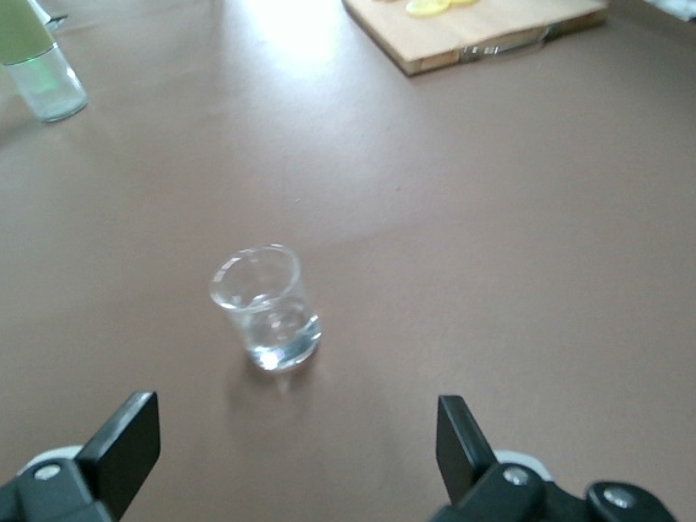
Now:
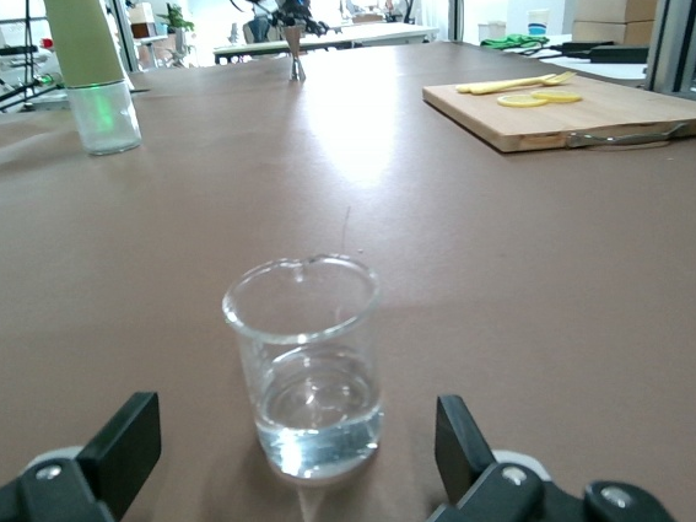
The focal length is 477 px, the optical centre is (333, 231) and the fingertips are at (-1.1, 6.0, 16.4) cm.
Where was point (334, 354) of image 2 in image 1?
[285, 297]
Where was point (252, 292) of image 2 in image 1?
[226, 274]
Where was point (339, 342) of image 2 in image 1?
[285, 297]
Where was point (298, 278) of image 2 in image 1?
[254, 259]
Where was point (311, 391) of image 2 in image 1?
[274, 320]
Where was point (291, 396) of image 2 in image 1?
[264, 327]
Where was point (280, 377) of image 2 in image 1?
[254, 317]
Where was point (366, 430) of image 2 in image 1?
[312, 331]
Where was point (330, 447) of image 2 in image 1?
[292, 348]
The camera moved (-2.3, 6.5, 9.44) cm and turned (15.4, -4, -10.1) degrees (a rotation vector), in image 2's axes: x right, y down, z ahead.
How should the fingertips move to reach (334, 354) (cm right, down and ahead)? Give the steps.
Match in image 1: (285, 297)
Lens distortion: small
Without the rotation = (285, 297) rotated by (-15.4, 4, 10.1) degrees = (293, 427)
Disparity in y = 427 - 354 = 73 px
Pixels from centre = 427 - 231 = 196 px
Depth = (focal length × move down - pixels from centre × move ahead) / disparity = (477 × 6.5 - 196 × 9.44) / 73 = (3100.5 - 1850.24) / 73 = 1250.26 / 73 = 17.1 cm
Right of the camera = (x - centre x) × depth / focal length = (334 - 333) × 17.1 / 477 = 0.0 cm
Down from the camera = (y - centre y) × depth / focal length = (354 - 231) × 17.1 / 477 = 4.4 cm
From the fingertips = (right, down, depth) - fingertips = (0.0, 4.4, 17.1) - (-1.1, 6.0, 16.4) = (1.1, -1.6, 0.7) cm
Between the fingers? maybe
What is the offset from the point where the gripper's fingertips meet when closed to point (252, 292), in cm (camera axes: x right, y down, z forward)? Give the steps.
Match in image 1: (226, 274)
Lens distortion: small
Without the rotation = (226, 274) rotated by (-15.4, 4, 10.1) degrees = (238, 390)
Disparity in y = 390 - 292 = 98 px
Pixels from centre = 390 - 231 = 159 px
Depth = (focal length × move down - pixels from centre × move ahead) / disparity = (477 × 6.5 - 159 × 9.44) / 98 = (3100.5 - 1500.96) / 98 = 1599.54 / 98 = 16.3 cm
Right of the camera = (x - centre x) × depth / focal length = (252 - 333) × 16.3 / 477 = -2.8 cm
Down from the camera = (y - centre y) × depth / focal length = (292 - 231) × 16.3 / 477 = 2.1 cm
From the fingertips = (right, down, depth) - fingertips = (-2.8, 2.1, 16.3) - (-1.1, 6.0, 16.4) = (-1.7, -3.9, -0.1) cm
Between the fingers? no
